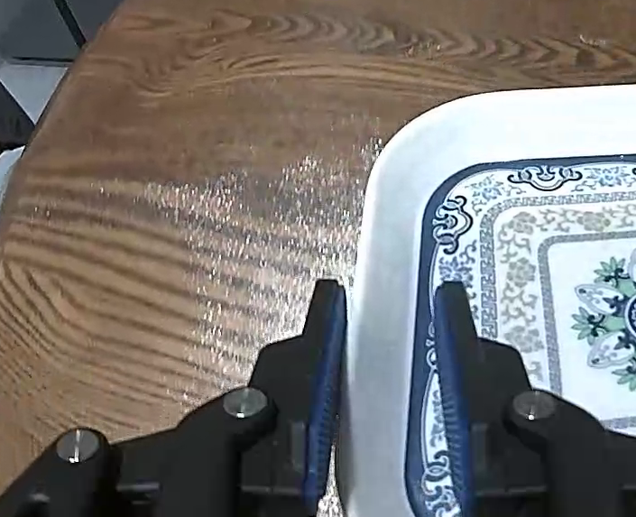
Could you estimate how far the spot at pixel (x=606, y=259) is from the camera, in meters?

0.13 m

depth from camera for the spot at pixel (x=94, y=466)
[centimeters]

7 cm

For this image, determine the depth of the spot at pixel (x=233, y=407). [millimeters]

87 mm

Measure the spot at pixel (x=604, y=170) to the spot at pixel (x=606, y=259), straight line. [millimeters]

31 mm

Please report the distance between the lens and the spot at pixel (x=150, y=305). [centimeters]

23 cm

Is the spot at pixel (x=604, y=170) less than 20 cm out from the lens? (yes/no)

yes

